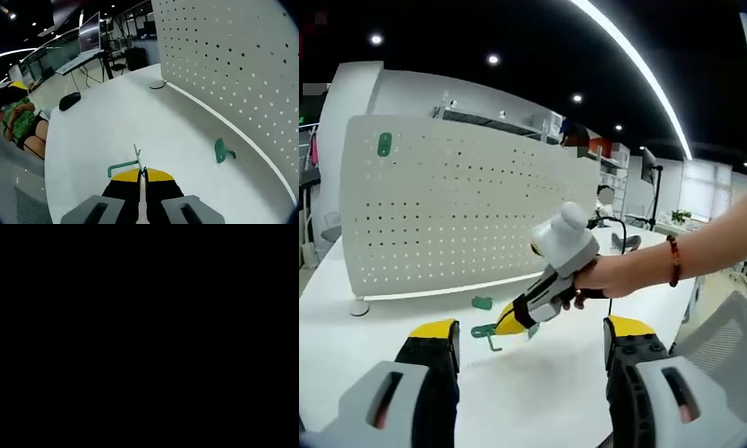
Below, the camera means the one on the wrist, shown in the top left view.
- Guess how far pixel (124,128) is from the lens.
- 23.8 centimeters.
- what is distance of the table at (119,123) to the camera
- 25.2 centimeters.
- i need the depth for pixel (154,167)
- 16.8 centimeters.
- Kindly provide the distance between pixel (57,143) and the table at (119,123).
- 18.0 centimeters.
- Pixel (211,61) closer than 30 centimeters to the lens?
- Yes.
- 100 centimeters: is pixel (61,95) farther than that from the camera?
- Yes.
